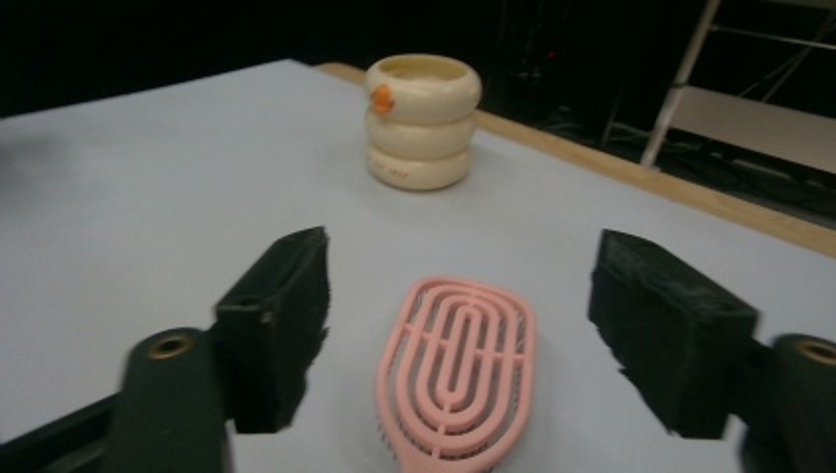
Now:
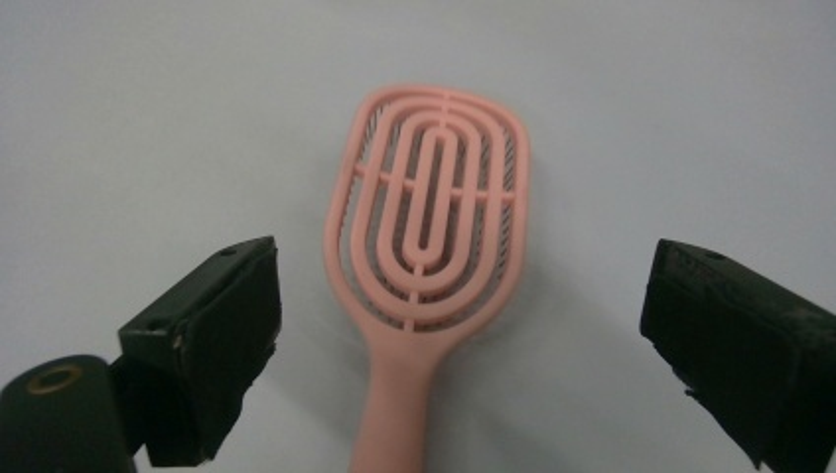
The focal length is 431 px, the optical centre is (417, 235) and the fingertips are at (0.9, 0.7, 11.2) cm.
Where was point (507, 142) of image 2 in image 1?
[519, 319]
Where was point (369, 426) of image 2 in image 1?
out of view
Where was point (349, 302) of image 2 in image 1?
[392, 429]
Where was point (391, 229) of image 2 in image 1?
[427, 377]
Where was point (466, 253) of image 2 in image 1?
[484, 398]
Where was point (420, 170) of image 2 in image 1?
[453, 334]
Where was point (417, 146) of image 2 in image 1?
[451, 317]
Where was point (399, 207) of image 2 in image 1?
[434, 361]
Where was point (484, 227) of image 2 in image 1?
[499, 380]
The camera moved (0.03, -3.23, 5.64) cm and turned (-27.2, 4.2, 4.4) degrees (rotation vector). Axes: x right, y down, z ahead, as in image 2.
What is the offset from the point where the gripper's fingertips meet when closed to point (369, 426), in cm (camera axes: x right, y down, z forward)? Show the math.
Match in image 1: out of view, so can't triangulate
Estimated depth ~ 13.4 cm
Right of the camera = (x - centre x) * depth / focal length = (369 - 417) * 13.4 / 431 = -1.5 cm
Down from the camera = (y - centre y) * depth / focal length = (426 - 235) * 13.4 / 431 = 5.9 cm
From the fingertips = (right, down, depth) - fingertips = (-1.5, 5.9, 13.4) - (0.9, 0.7, 11.2) = (-2.4, 5.2, 2.2) cm
Between the fingers? no
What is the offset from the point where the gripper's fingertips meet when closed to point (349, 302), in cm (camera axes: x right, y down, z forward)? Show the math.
Match in image 1: (392, 429)
Lens distortion: small
With the camera's turn undone = (392, 429) rotated by (27.2, -4.2, -4.4) degrees = (369, 216)
Shift in y = 216 - 302 = -86 px
Pixels from centre = 216 - 235 = -19 px
Depth = (focal length * move down - pixels from centre * move ahead) / shift = (431 * (-3.23) - (-19) * 5.64) / (-86) = (-1392.13 - (-107.16)) / (-86) = -1284.97 / (-86) = 14.9 cm
Right of the camera = (x - centre x) * depth / focal length = (349 - 417) * 14.9 / 431 = -2.4 cm
Down from the camera = (y - centre y) * depth / focal length = (302 - 235) * 14.9 / 431 = 2.3 cm
From the fingertips = (right, down, depth) - fingertips = (-2.4, 2.3, 14.9) - (0.9, 0.7, 11.2) = (-3.3, 1.6, 3.7) cm
Between the fingers? no
